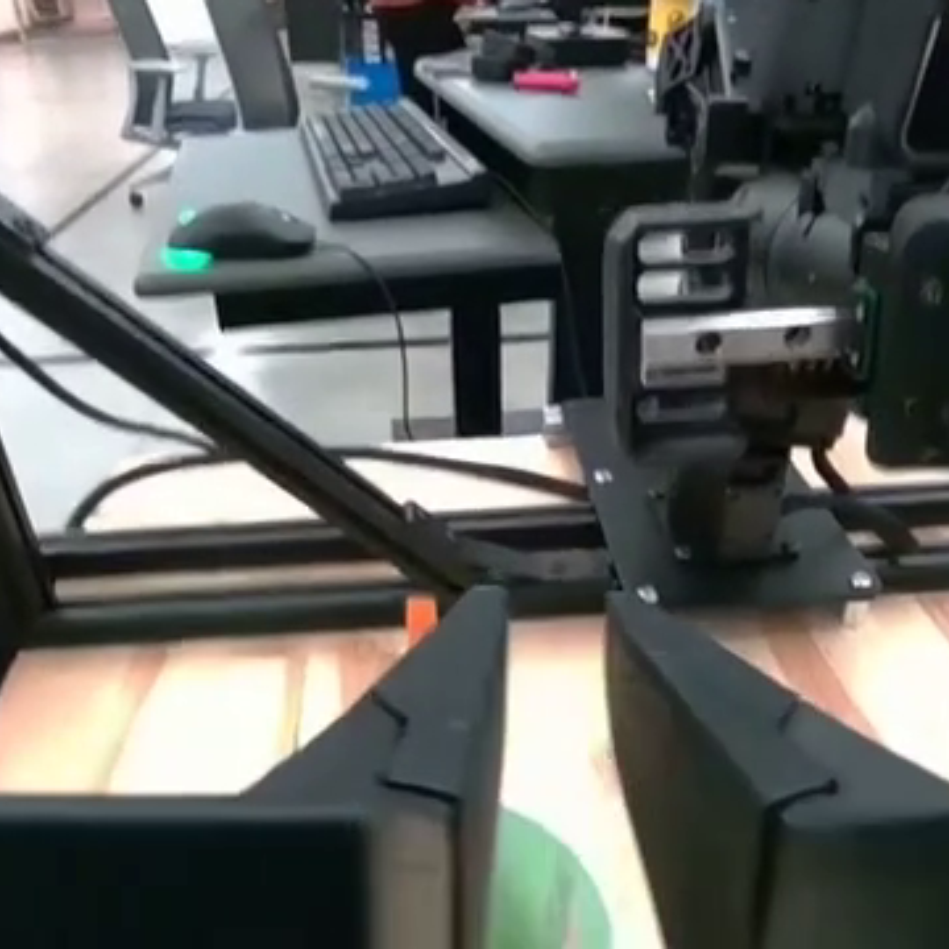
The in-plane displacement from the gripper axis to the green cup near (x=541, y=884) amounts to 0.004 m right and 0.106 m down.
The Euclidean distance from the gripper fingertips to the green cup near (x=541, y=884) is 0.122 m.
